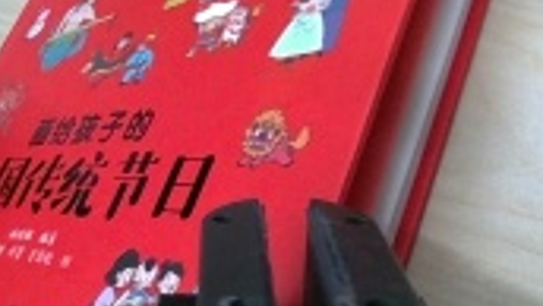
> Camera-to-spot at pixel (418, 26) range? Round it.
6 in or so.
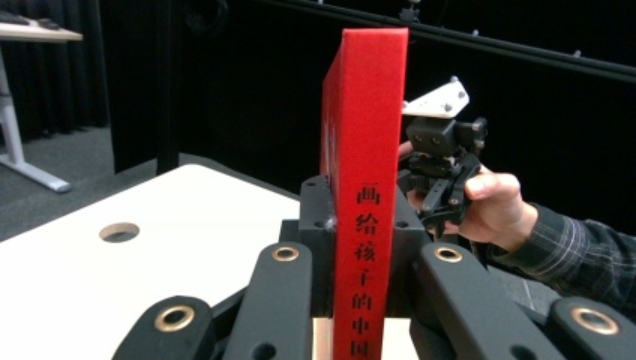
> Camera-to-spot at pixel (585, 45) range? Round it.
39 in or so.
